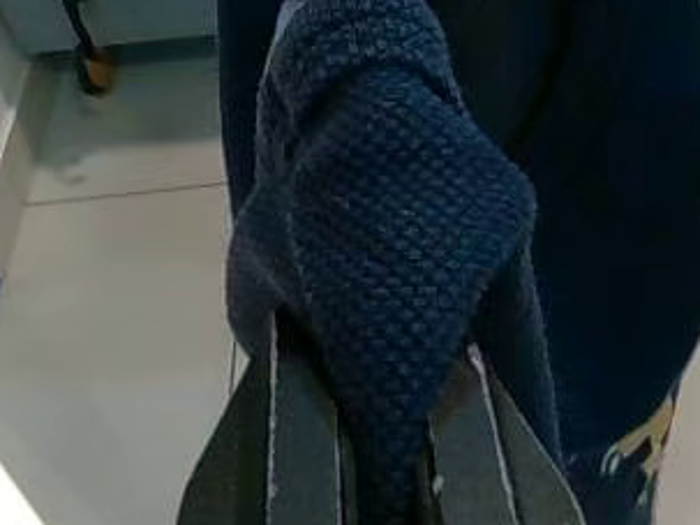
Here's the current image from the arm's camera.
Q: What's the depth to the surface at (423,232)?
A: 80 millimetres
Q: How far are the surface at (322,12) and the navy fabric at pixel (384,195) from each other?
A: 23 millimetres
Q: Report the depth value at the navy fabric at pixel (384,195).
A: 81 millimetres
